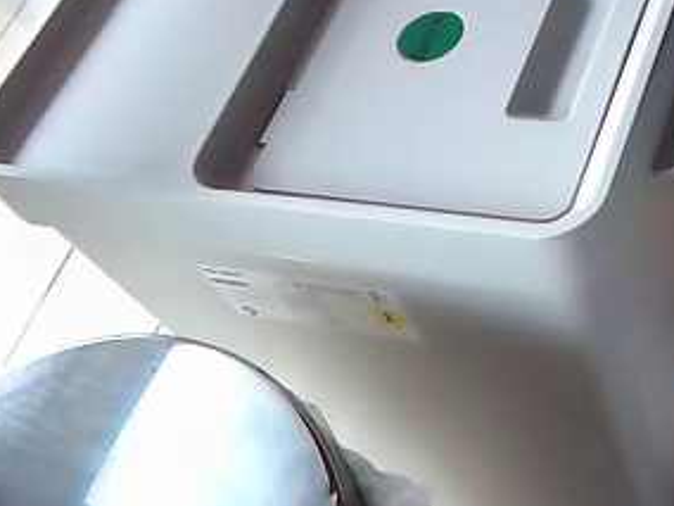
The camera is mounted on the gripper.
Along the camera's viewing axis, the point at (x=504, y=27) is 54.2 centimeters out.
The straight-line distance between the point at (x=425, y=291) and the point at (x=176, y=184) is 13.4 centimeters.
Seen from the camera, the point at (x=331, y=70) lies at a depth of 57.4 centimeters.
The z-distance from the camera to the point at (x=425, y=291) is 51.6 centimeters.
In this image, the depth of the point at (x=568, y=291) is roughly 47.1 centimeters.
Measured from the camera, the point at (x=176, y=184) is 54.1 centimeters away.
